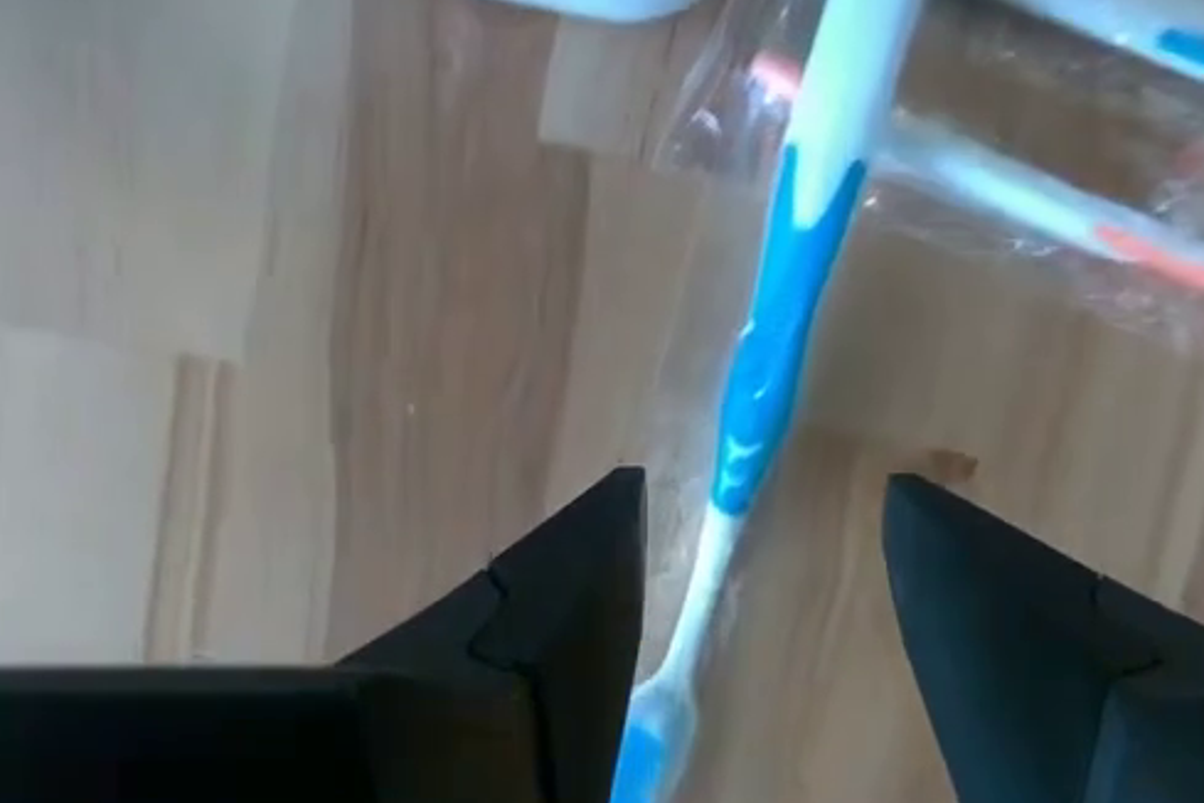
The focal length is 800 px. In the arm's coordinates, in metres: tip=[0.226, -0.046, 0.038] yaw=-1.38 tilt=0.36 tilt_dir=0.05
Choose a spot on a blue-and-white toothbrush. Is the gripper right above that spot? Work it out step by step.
Blue-and-white toothbrush: at (779, 353)
Where the gripper would land: (747, 495)
Error right in the picture ≈ 0.005 m
Error up in the picture ≈ 0.024 m
Picture right, in the arm's axes = (cos(yaw), sin(yaw)) = (cos(-1.38), sin(-1.38)) = (0.190, -0.982)
Picture up, in the arm's axes = (-sin(yaw), cos(yaw)) = (0.982, 0.190)
Move = error right × picture right + error up × picture up = 0.005 × (0.190, -0.982) + 0.024 × (0.982, 0.190) = (0.025, 0.000) m
Target = tip + move = (0.226, -0.046) + (0.025, 0.000) = (0.251, -0.046) m
Distance to move = √(0.025² + 0.000²) = 0.025 m
Lined up (within 0.02 m)? 0.025 ≥ 0.02, so no
